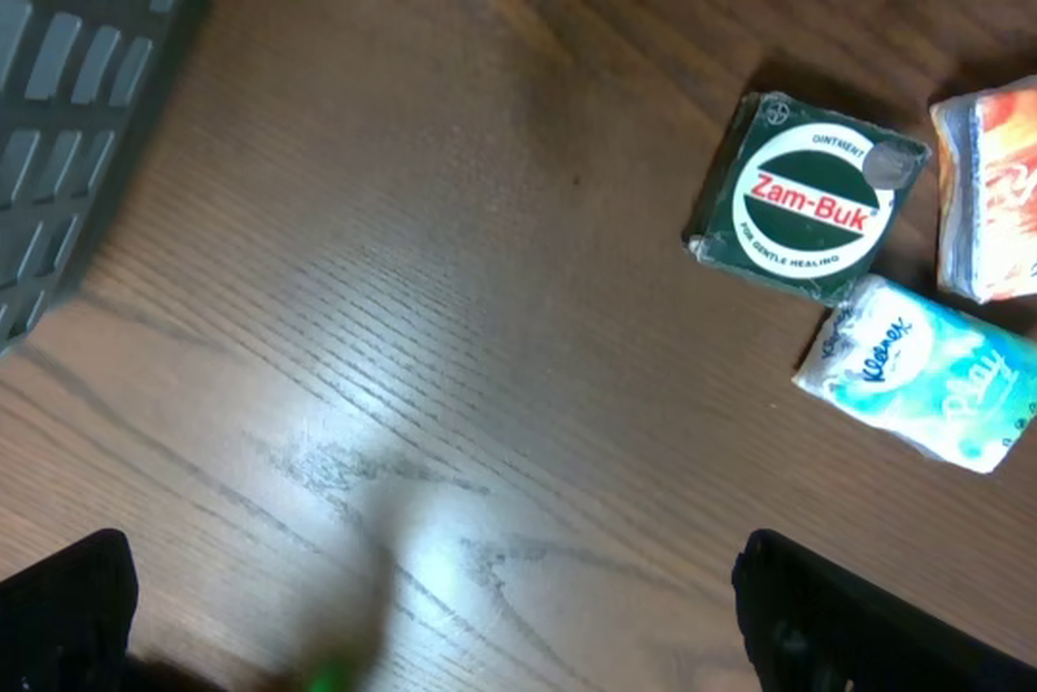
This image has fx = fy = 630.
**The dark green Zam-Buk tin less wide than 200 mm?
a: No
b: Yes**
b

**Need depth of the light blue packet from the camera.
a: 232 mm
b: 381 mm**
a

